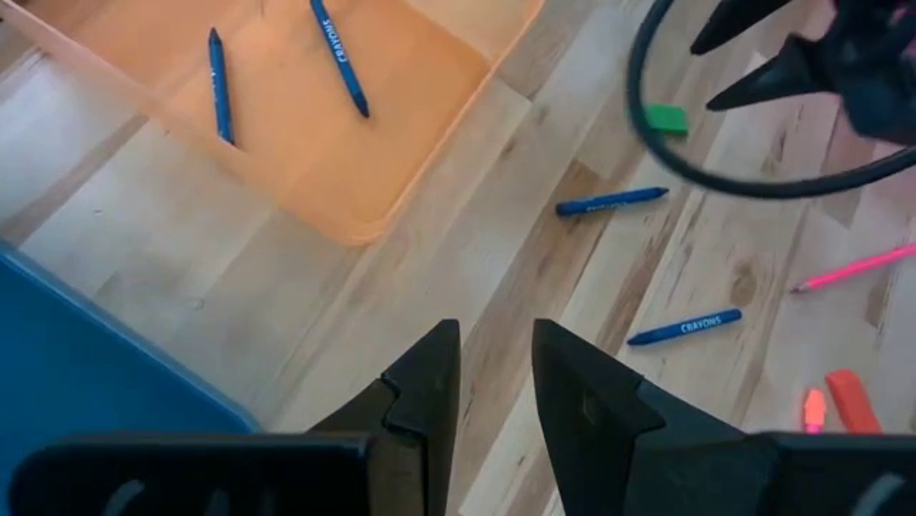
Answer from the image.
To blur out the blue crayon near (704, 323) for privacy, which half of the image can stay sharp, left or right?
left
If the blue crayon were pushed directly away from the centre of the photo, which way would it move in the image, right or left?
right
